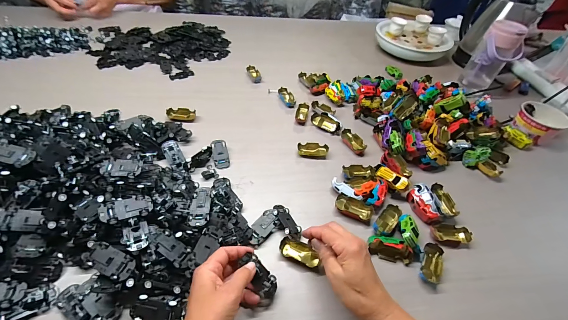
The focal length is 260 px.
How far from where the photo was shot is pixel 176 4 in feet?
6.56

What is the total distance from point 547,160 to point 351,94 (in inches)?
18.88

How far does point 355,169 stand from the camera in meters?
0.53

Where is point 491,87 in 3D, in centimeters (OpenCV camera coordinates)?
(60.0, -20.9, 76.2)

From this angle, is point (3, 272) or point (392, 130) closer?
point (3, 272)

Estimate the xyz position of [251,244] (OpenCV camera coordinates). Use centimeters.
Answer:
(-5.0, 13.1, 40.7)

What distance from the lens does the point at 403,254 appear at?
16.34 inches

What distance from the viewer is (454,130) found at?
576 mm

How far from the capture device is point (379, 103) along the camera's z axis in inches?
25.14

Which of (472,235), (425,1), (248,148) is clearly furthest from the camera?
(425,1)

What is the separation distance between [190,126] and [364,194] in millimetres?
391

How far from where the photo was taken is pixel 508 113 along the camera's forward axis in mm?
731

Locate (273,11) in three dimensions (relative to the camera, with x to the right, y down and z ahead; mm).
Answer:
(-85, -1155, 2057)

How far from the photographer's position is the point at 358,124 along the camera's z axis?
2.107 feet

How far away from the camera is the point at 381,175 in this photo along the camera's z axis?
502 mm

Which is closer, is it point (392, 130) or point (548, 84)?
point (392, 130)

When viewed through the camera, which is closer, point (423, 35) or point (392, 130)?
point (392, 130)

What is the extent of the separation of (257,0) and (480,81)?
70.67 inches

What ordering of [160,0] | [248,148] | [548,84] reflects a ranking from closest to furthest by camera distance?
[248,148] < [548,84] < [160,0]

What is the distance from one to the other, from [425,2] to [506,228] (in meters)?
2.36

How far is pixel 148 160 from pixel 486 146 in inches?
27.68

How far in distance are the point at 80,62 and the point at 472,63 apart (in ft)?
3.59

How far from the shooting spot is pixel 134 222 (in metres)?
0.37
